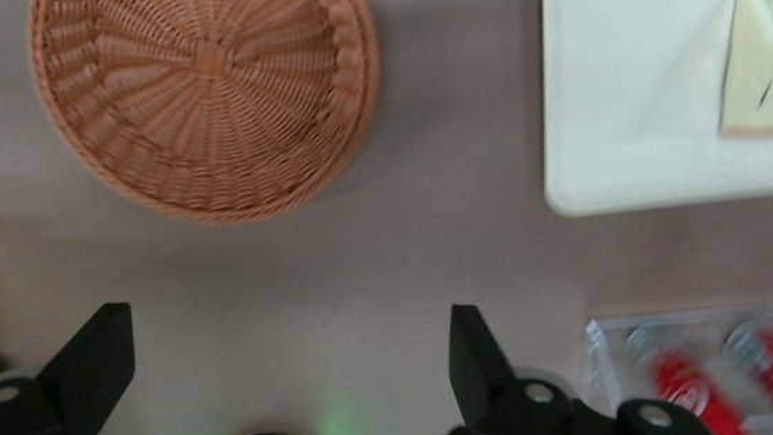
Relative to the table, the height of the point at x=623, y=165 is 0 millimeters.
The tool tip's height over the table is 357 millimeters.
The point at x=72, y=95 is 38 millimeters above the table.
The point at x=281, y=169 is 29 millimeters above the table.
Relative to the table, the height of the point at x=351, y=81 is 43 millimeters.
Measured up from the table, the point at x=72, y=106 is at 41 millimeters.
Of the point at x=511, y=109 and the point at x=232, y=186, the point at x=232, y=186 is higher.
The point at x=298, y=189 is 56 millimeters above the table.
